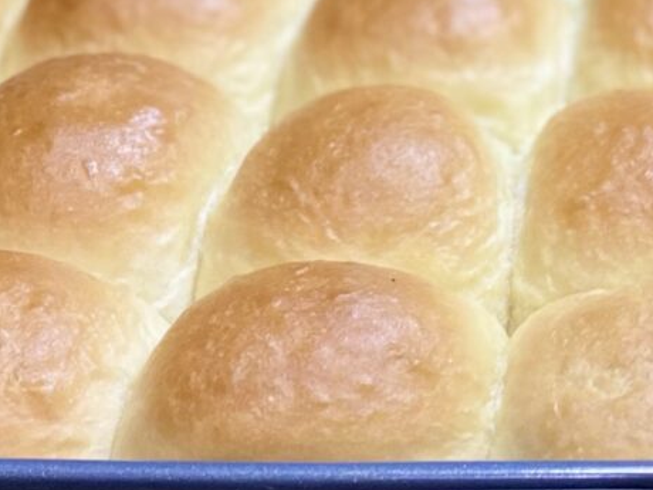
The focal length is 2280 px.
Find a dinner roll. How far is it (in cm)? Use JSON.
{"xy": [320, 372], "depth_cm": 36.5}
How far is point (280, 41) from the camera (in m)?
0.460
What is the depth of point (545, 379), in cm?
37.2
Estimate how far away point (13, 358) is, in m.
0.373
